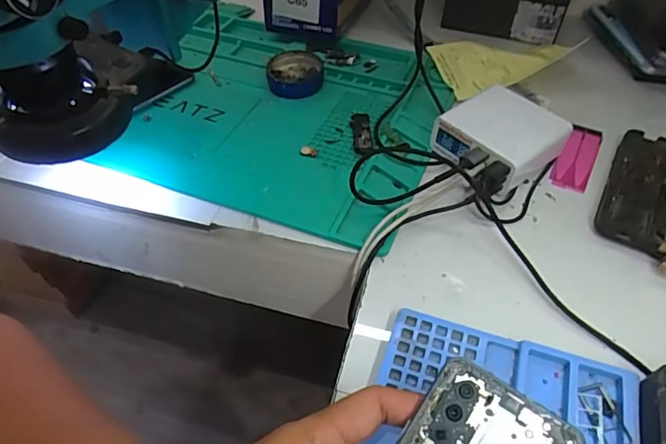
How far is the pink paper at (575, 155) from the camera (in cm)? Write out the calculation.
Endpoints: (586, 128), (565, 188)
Actual span ~ 6.1 cm
Apparent span = sqrt((586 - 565)**2 + (188 - 128)**2) = 64 px
Focal length ~ 490 px
Distance from the camera = focal length * actual span / apparent span = 490 * 6.1 / 64 = 46.7 cm
